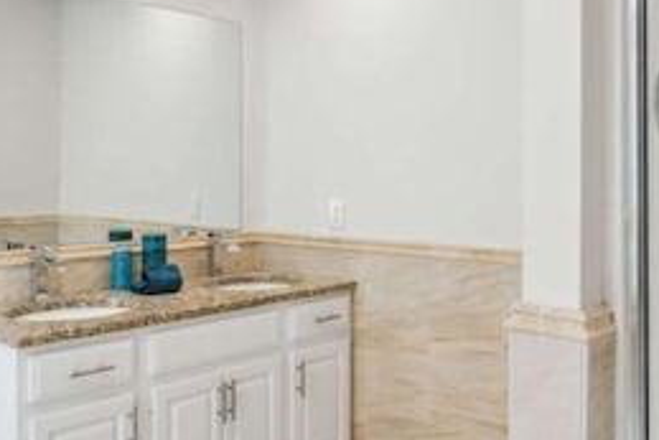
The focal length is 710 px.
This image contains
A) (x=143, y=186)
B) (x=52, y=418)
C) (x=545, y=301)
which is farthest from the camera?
(x=143, y=186)

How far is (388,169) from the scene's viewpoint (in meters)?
2.86

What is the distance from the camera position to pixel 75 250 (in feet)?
8.85

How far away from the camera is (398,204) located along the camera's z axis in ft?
9.32

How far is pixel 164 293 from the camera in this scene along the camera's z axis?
2.71m

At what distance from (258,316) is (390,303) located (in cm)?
56

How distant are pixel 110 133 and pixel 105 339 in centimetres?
102

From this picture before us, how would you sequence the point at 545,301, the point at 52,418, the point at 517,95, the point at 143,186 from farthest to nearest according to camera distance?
the point at 143,186
the point at 517,95
the point at 52,418
the point at 545,301

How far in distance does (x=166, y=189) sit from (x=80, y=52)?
26.7 inches

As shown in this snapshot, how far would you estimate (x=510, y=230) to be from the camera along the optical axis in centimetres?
255

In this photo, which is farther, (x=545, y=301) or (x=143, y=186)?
(x=143, y=186)

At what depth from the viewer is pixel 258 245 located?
3313 millimetres

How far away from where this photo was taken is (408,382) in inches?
112

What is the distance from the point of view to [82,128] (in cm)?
277

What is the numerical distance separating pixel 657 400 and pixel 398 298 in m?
1.31

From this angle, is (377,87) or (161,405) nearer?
(161,405)

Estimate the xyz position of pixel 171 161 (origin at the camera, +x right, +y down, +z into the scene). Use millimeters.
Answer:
(-691, -262, 3069)

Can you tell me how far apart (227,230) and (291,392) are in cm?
84

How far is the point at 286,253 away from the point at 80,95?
3.66ft

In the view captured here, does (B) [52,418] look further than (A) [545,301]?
Yes

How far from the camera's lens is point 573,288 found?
4.66ft

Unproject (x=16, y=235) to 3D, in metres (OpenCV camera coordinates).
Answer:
(-1.13, 0.05, 2.55)

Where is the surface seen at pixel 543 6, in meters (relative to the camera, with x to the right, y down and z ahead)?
(0.43, -0.44, 1.42)
